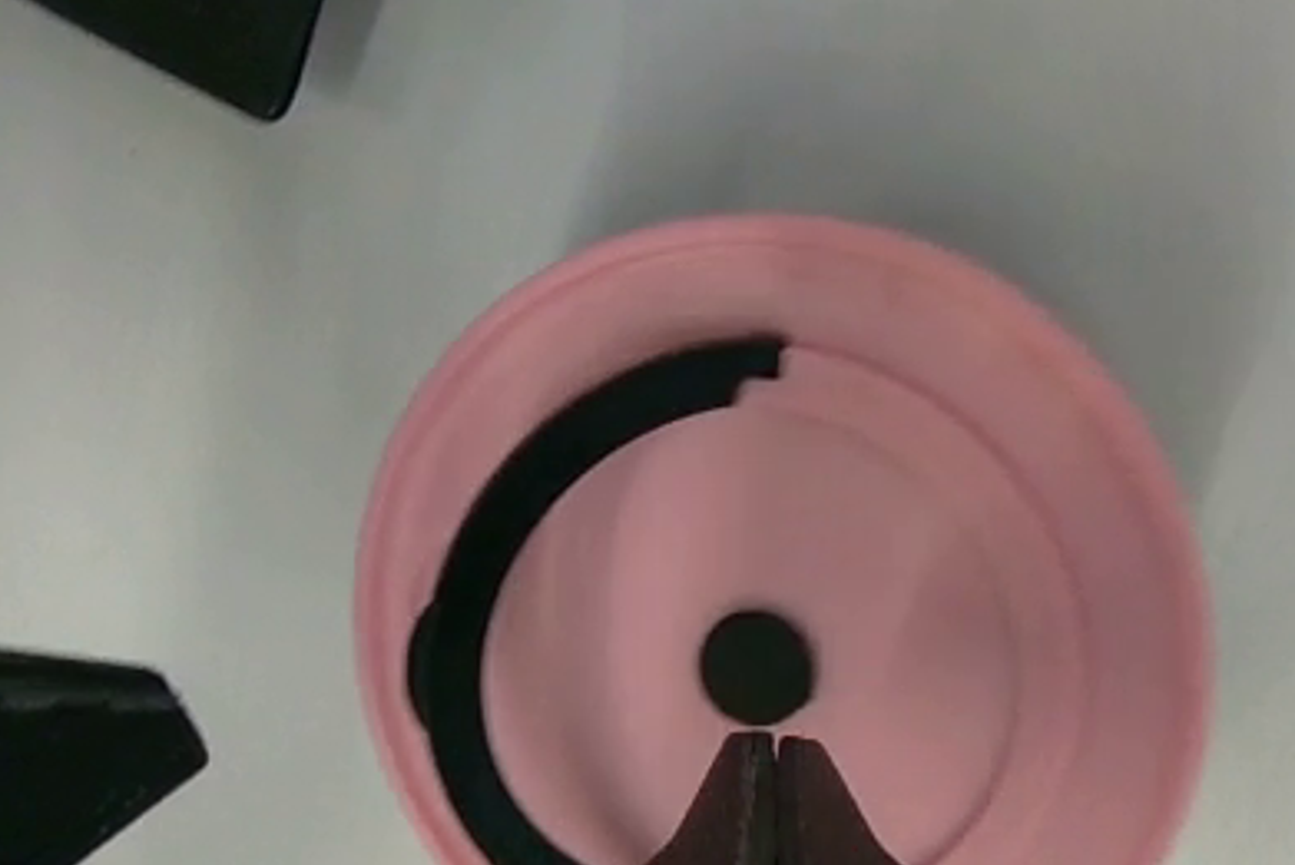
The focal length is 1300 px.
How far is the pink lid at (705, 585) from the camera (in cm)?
18.3
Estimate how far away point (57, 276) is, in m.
0.275
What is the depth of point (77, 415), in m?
0.282
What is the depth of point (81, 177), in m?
0.267
